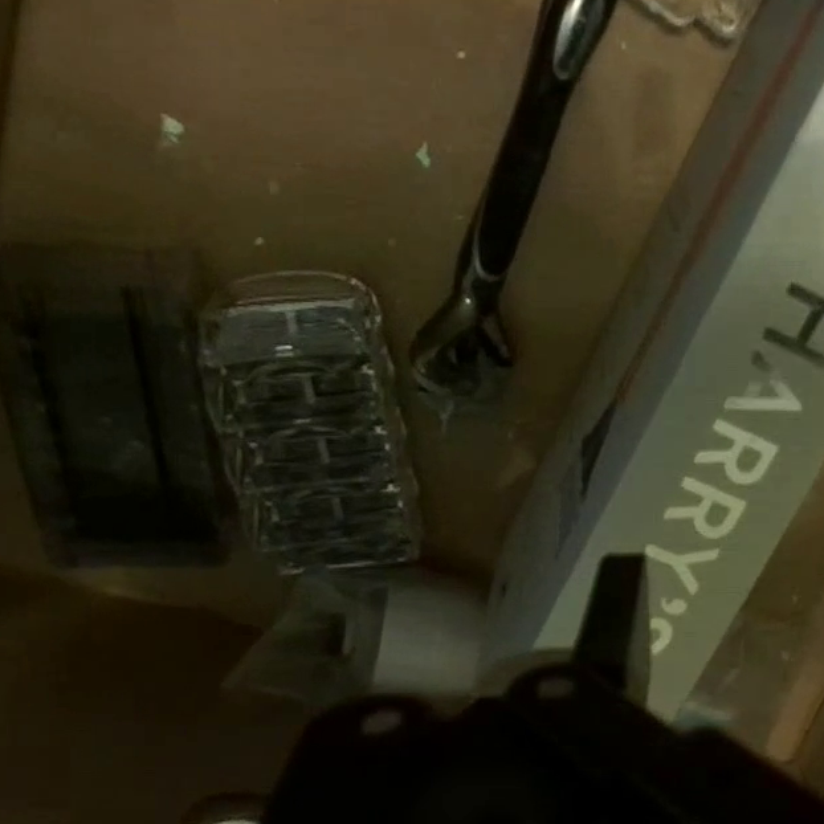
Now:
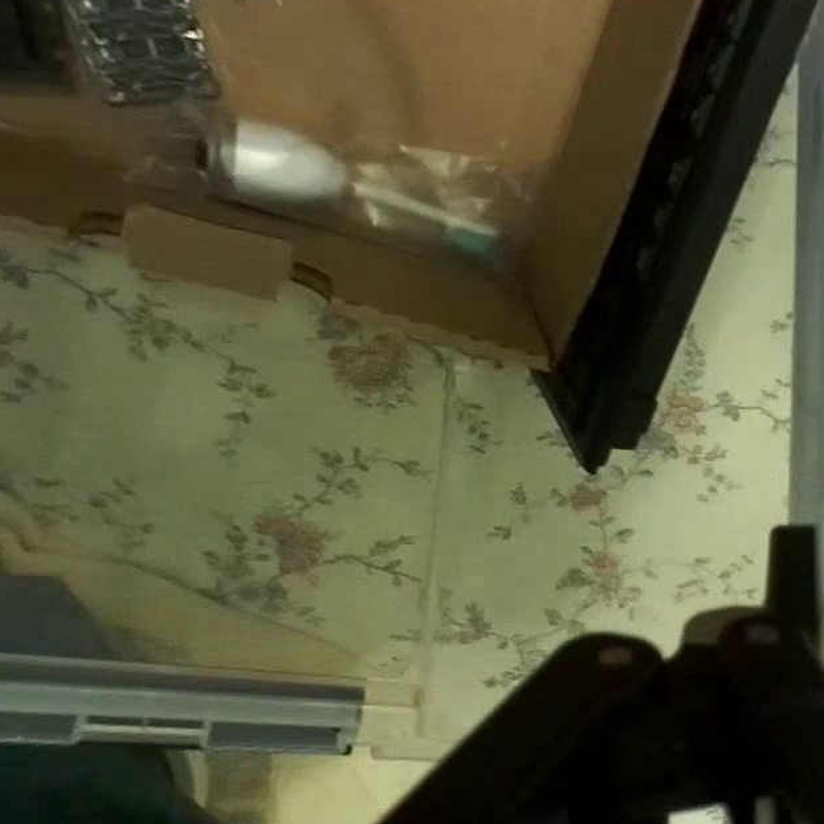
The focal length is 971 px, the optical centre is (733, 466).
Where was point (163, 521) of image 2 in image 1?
out of view
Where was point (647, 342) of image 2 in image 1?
out of view
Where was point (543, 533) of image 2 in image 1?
out of view
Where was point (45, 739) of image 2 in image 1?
out of view
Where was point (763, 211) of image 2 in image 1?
out of view
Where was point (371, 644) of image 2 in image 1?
out of view
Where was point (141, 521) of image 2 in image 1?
out of view
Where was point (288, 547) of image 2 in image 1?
out of view
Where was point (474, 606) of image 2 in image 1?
out of view
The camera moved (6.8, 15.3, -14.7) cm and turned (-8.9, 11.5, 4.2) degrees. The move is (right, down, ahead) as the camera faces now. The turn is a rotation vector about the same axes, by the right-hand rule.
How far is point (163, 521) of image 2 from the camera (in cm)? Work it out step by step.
In image 1: out of view, so can't triangulate
Depth ≈ 51.6 cm
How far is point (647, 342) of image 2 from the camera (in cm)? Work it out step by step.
In image 1: out of view, so can't triangulate
Depth ≈ 41.9 cm
